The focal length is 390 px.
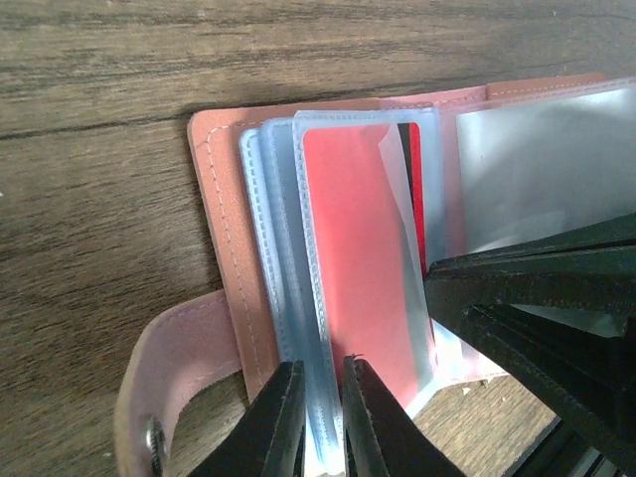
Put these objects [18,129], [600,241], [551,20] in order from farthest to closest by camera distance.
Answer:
[551,20], [600,241], [18,129]

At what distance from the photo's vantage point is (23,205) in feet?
0.239

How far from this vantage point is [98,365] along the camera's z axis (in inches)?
3.23

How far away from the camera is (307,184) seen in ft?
0.290

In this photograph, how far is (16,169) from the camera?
2.82 inches

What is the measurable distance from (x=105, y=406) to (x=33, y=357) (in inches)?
0.72

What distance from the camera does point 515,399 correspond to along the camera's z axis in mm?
181

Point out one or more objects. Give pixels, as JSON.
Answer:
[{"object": "clear sleeves", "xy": [283, 249]}]

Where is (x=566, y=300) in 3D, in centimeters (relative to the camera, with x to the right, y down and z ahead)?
(5.7, 1.4, 9.0)

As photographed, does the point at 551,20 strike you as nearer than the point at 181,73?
No

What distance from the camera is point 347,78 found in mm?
112

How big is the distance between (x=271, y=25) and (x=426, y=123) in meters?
0.054

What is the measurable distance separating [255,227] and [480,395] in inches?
5.14

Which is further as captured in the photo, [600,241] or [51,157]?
[600,241]

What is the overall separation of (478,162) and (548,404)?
0.241 feet

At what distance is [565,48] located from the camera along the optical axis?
18.1 cm

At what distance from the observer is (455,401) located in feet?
0.507

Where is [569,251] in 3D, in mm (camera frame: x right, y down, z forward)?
(67, 3, 104)
